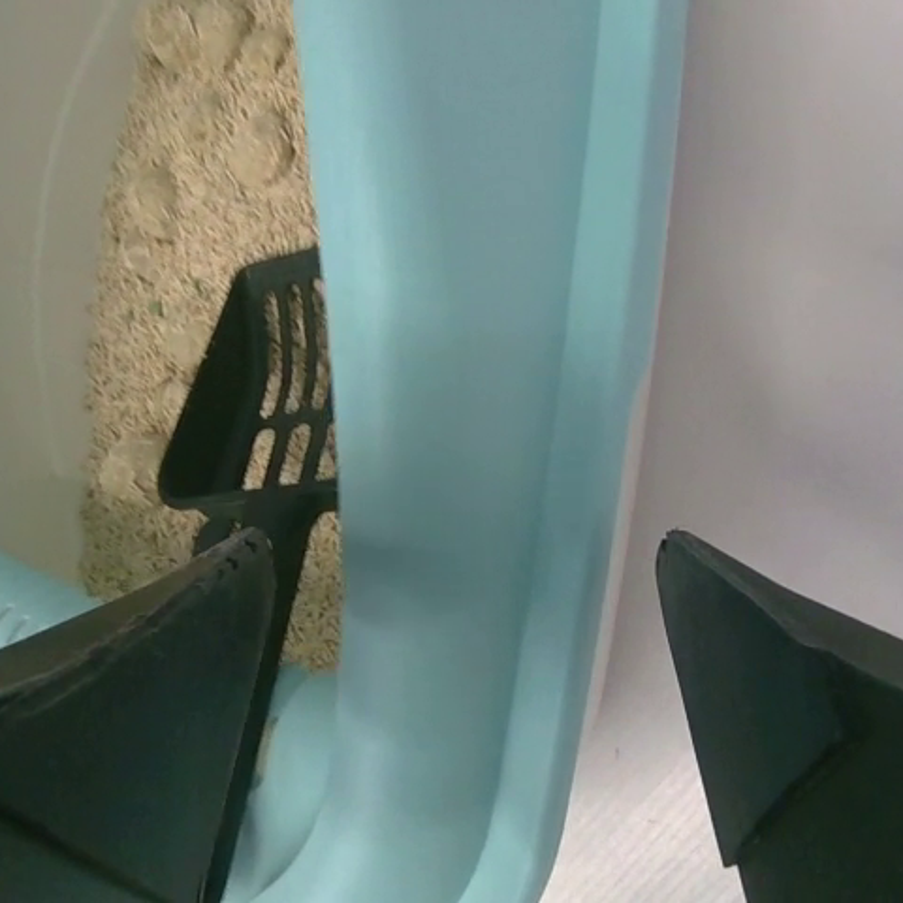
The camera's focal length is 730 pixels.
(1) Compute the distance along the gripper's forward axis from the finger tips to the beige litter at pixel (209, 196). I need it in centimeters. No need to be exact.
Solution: Roughly 21 centimeters ahead of the tips.
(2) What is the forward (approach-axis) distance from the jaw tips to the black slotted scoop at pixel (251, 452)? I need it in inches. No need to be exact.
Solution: 4 inches along the approach axis.
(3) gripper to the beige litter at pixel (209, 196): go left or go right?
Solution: Confirmed: left.
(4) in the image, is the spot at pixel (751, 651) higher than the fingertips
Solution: No.
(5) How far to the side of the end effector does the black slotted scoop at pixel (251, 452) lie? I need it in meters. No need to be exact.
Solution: Close to 0.08 meters left.
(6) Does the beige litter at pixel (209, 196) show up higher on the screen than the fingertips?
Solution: Yes.
